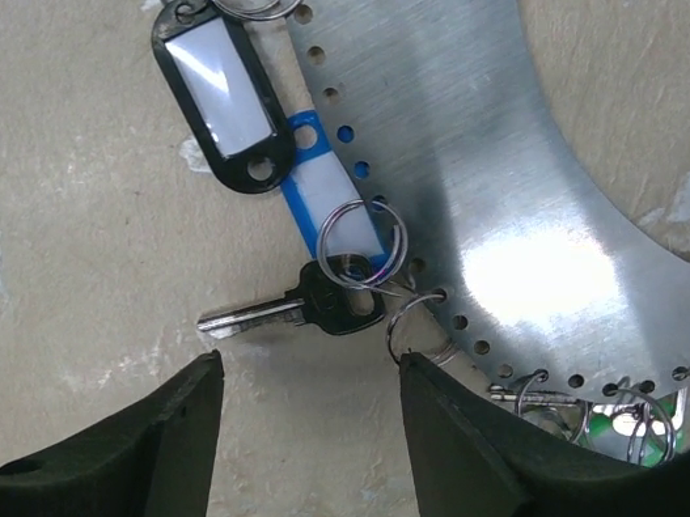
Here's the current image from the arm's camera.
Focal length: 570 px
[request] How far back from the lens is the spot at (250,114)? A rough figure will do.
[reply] around 5 inches
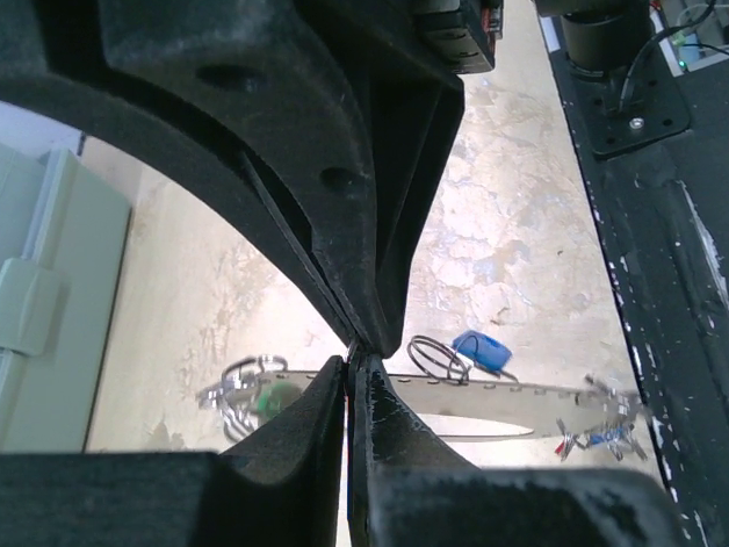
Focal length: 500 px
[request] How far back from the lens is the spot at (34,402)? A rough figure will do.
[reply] around 20 inches
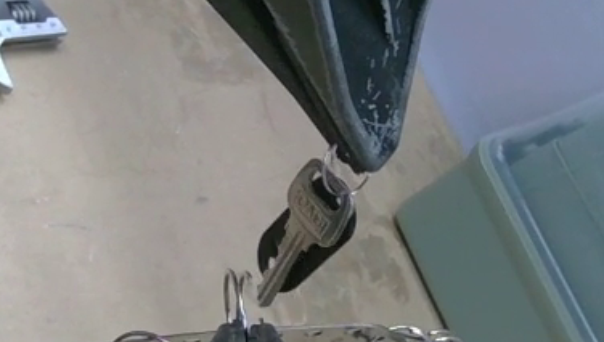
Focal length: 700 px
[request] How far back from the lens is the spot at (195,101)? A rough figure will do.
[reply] around 20 inches
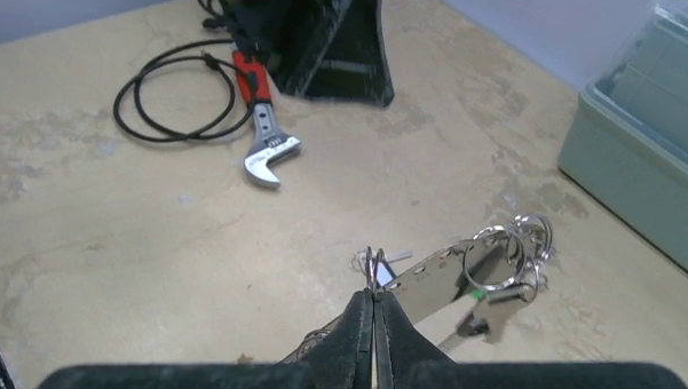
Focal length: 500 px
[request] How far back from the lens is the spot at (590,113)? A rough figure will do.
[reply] around 19 inches
